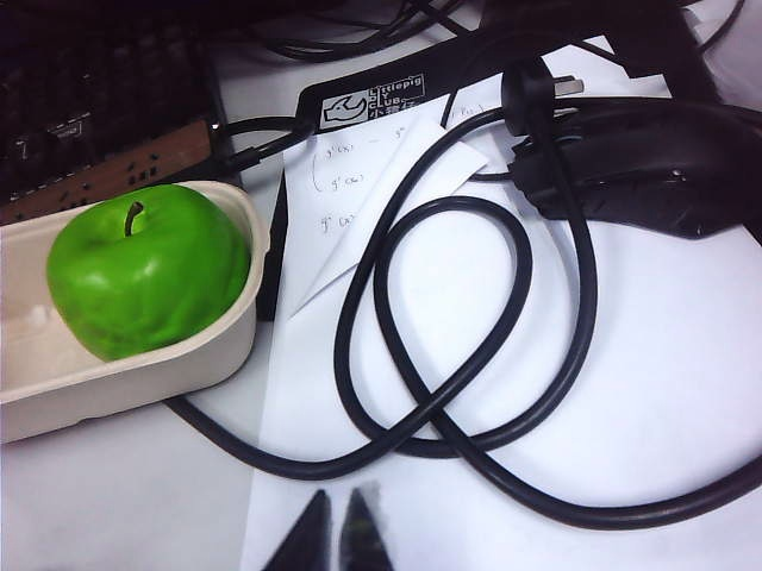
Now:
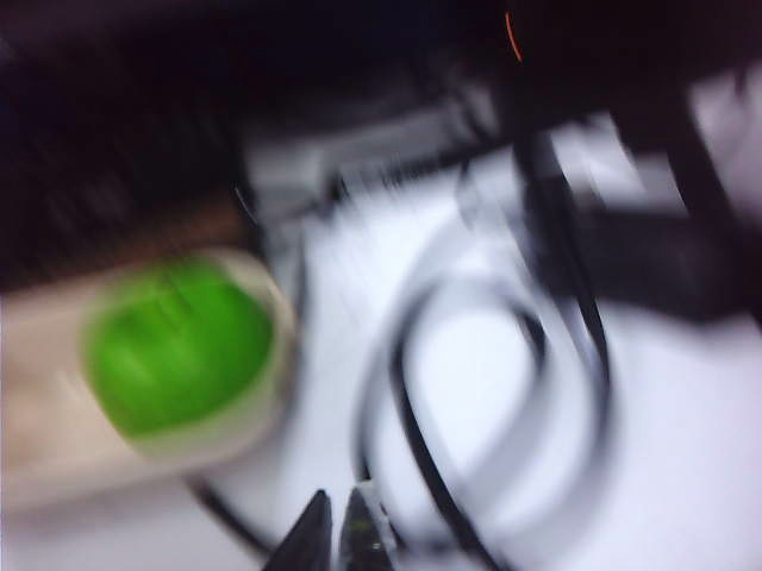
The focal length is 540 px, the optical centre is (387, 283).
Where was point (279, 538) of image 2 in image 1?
[262, 450]
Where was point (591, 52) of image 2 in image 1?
out of view
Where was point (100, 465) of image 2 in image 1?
[70, 387]
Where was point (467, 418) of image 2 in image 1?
[446, 326]
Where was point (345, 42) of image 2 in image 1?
out of view
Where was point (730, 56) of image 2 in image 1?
out of view
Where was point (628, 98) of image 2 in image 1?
out of view
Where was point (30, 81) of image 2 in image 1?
out of view
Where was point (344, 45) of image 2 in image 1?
out of view
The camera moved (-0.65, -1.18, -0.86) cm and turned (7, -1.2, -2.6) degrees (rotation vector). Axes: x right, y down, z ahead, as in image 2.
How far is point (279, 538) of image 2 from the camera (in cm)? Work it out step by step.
Same point in image 1: (262, 450)
Lens distortion: small
With the camera's turn undone = (262, 450) rotated by (-7, 1.2, 2.6) degrees = (259, 518)
Parallax in x = 259 - 279 = -20 px
Pixels from centre = 259 - 387 = -128 px
Depth = (focal length * move right - pixels from centre * move ahead) / parallax = (540 * (-0.65) - (-128) * (-0.86)) / (-20) = (-351 - 110.08) / (-20) = -461.08 / (-20) = 23.1 cm
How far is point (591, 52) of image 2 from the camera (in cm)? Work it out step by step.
Same point in image 1: out of view, so can't triangulate
Depth: about 38.4 cm
